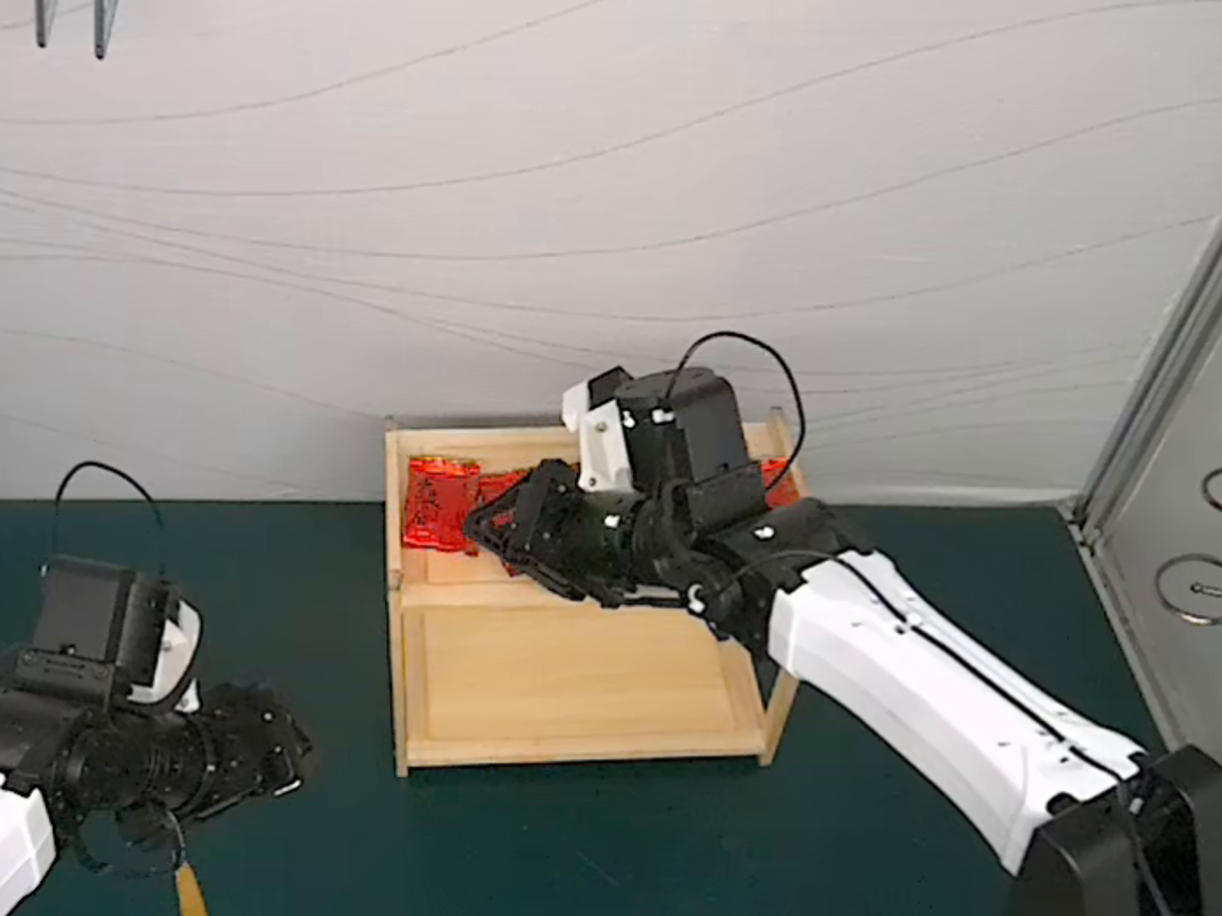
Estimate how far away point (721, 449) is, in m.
0.704
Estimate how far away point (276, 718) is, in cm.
75.0
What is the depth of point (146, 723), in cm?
69.3
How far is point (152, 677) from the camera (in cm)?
67.0
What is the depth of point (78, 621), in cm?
63.7
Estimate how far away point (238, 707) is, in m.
0.729
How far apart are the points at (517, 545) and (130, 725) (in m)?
0.255
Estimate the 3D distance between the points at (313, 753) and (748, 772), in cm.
42.2
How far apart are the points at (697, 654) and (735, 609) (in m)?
0.449
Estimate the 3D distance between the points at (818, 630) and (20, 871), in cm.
39.1
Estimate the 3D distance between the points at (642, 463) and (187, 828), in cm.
33.0
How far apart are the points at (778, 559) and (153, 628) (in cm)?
32.2
